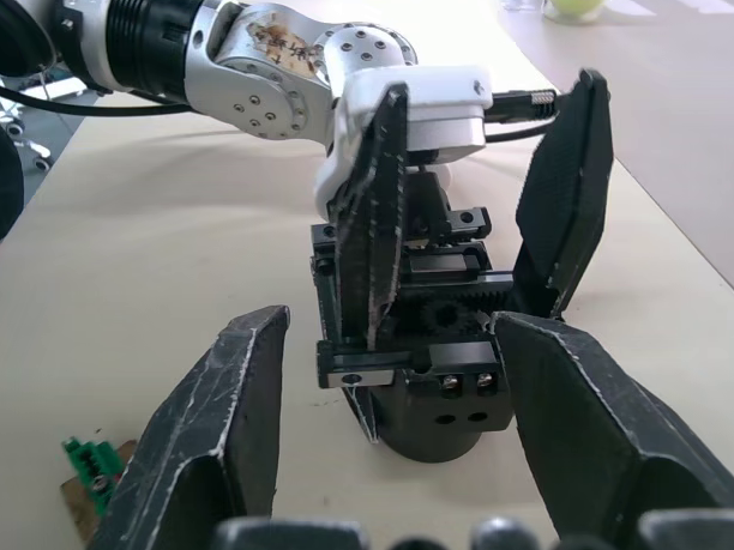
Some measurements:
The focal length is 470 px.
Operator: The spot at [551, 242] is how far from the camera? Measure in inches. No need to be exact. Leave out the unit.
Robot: 5
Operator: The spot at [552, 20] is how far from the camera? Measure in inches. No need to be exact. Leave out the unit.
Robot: 21
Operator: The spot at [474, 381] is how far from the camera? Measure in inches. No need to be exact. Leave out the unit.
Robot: 5
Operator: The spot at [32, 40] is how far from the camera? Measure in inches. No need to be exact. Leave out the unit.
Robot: 9
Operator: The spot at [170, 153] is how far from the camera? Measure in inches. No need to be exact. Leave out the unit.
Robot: 12
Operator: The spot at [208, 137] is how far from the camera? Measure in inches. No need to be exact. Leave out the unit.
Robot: 13
